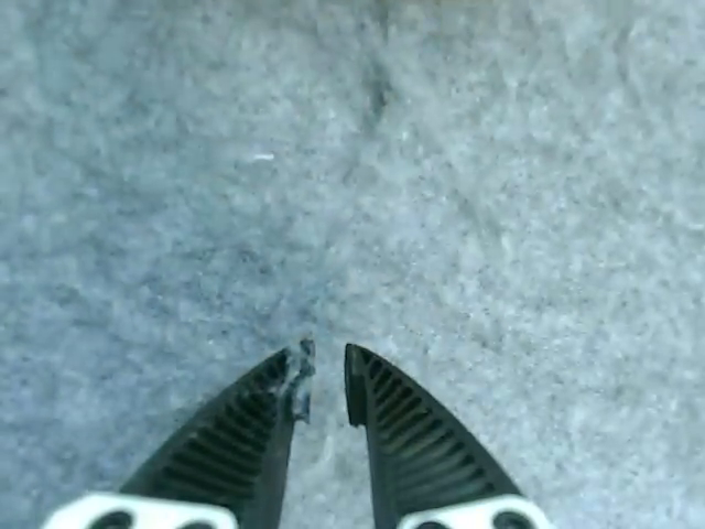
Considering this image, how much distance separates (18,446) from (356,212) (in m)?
0.099

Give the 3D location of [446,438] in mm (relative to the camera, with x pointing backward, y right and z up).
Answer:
(-94, 15, -33)

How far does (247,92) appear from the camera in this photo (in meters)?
0.132

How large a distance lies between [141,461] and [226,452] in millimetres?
46

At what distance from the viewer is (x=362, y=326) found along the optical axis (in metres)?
0.132

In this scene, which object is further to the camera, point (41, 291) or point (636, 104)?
point (636, 104)

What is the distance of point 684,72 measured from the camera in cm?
15.4

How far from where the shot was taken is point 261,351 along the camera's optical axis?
0.127m

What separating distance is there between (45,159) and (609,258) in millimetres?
153

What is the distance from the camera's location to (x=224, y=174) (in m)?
0.129

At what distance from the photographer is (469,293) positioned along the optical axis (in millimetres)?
138

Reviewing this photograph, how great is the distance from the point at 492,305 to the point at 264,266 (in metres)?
0.063

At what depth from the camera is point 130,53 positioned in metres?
0.128

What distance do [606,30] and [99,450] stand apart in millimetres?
181

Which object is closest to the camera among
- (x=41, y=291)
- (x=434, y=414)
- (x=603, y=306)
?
(x=434, y=414)

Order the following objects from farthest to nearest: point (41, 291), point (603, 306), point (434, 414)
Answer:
point (603, 306), point (41, 291), point (434, 414)

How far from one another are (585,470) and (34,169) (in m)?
0.165

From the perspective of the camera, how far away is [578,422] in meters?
0.141

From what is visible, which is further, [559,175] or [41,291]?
[559,175]

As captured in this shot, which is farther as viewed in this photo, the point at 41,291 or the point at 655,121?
the point at 655,121

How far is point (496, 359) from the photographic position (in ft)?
0.452

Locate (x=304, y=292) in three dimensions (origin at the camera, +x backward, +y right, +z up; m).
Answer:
(-0.130, -0.016, -0.007)

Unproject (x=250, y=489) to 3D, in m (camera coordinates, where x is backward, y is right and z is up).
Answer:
(-0.083, -0.019, -0.037)
